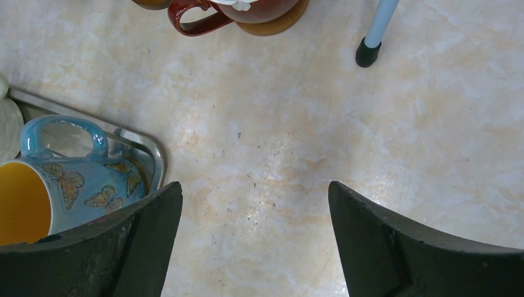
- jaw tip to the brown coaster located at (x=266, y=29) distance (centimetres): 19.2
